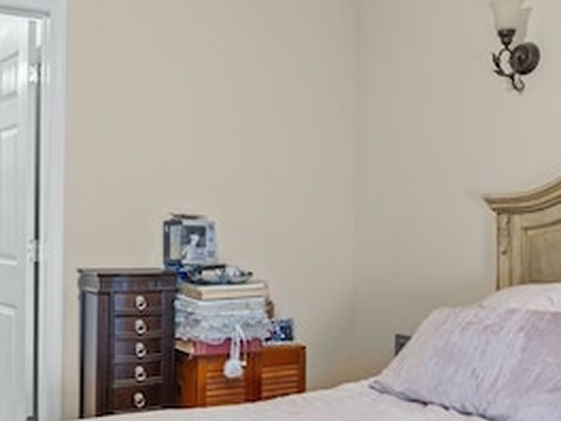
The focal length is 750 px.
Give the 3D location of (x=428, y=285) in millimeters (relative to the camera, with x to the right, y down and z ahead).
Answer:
(641, 338, 3434)

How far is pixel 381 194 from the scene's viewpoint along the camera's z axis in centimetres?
373

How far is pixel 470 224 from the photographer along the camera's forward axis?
3.26 meters

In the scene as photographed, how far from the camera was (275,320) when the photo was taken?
11.7ft

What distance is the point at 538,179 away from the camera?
3011 millimetres

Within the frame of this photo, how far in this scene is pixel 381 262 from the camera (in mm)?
3704

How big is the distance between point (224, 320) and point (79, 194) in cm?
80

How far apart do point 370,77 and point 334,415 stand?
2.10 meters

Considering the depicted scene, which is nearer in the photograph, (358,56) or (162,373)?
(162,373)

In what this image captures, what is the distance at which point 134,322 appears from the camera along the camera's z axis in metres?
2.97

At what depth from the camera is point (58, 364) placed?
3.02m

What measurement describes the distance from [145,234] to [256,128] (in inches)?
30.0

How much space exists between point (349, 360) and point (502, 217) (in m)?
1.16

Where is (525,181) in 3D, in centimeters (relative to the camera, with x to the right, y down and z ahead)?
(93, -11, 306)

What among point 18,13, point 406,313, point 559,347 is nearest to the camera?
point 559,347

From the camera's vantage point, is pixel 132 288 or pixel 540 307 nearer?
pixel 540 307

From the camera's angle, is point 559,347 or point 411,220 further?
point 411,220

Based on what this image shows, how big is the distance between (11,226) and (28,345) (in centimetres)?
57

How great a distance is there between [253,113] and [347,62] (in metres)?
0.61

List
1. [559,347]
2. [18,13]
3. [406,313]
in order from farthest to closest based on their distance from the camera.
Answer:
[406,313] → [18,13] → [559,347]

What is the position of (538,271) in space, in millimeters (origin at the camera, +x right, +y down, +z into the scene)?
(933, 227, 2898)

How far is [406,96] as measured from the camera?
11.9ft

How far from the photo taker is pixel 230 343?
3073mm
